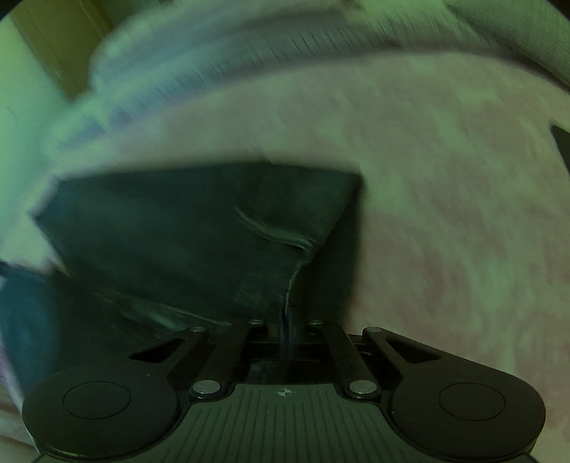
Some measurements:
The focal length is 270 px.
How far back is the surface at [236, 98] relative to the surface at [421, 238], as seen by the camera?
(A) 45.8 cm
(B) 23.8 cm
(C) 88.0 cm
B
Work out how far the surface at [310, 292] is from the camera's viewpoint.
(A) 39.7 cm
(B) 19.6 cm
B
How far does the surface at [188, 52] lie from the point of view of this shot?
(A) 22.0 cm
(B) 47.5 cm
B
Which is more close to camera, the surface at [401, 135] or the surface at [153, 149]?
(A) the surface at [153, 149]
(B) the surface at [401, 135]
B
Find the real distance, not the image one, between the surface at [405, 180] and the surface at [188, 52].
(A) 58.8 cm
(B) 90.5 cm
A
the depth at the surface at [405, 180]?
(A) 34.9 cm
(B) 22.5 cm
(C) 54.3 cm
B
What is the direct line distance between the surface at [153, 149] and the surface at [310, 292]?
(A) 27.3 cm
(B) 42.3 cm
B
